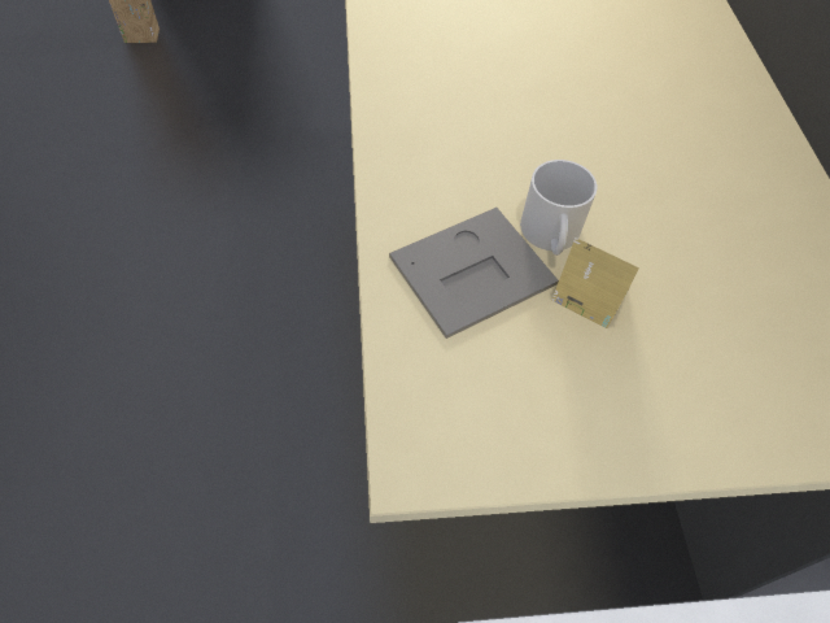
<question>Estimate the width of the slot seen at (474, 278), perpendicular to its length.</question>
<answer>43 millimetres.</answer>
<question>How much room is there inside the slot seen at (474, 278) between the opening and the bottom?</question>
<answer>7 millimetres.</answer>
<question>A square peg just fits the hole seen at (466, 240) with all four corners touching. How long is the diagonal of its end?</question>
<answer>35 millimetres.</answer>
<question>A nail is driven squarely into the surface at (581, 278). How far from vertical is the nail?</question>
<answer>90°.</answer>
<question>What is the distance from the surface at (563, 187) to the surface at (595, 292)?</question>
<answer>194 millimetres.</answer>
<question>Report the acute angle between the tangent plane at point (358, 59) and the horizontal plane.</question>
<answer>0°.</answer>
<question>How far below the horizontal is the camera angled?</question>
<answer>57°.</answer>
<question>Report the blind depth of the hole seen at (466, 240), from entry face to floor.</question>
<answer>4 millimetres.</answer>
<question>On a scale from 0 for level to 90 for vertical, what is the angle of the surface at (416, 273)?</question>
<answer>0°.</answer>
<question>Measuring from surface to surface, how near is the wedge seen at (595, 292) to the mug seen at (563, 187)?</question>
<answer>17 millimetres.</answer>
